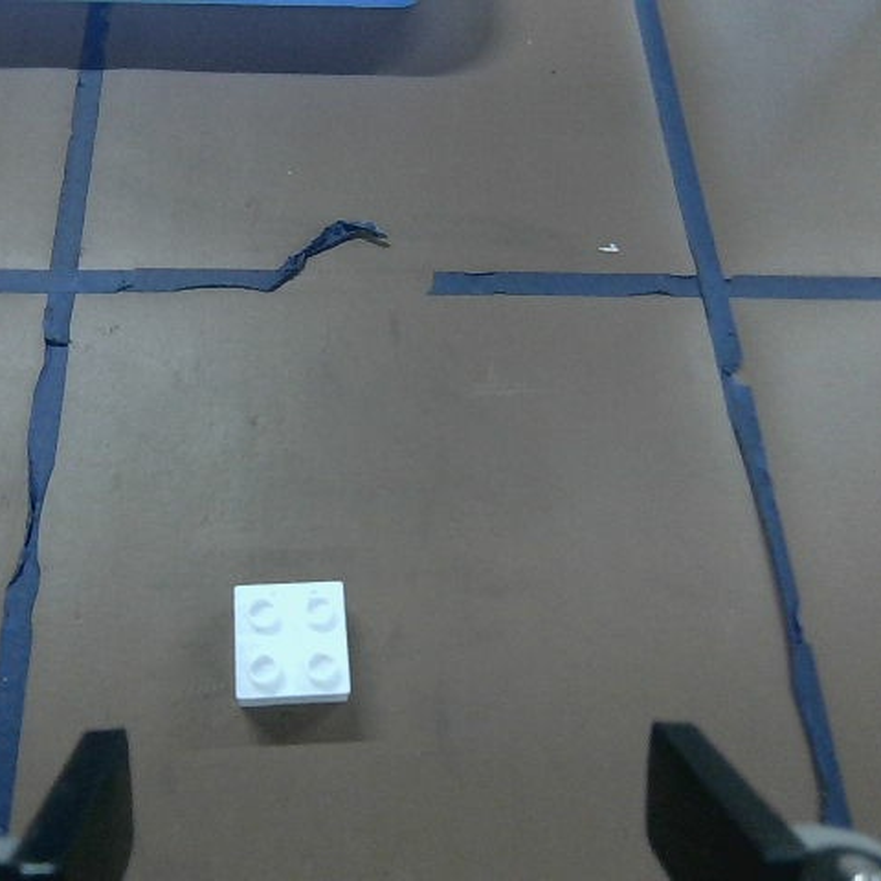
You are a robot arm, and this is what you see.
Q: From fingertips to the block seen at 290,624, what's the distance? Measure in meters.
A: 0.085 meters
